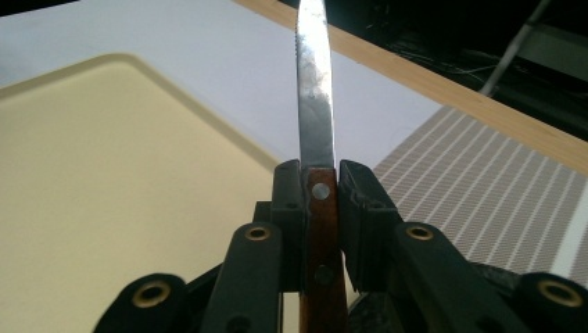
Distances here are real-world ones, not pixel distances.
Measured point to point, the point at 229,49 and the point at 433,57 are 151 centimeters apart.
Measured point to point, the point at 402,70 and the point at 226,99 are 26 centimeters apart.
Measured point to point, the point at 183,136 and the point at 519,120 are 39 centimeters apart.
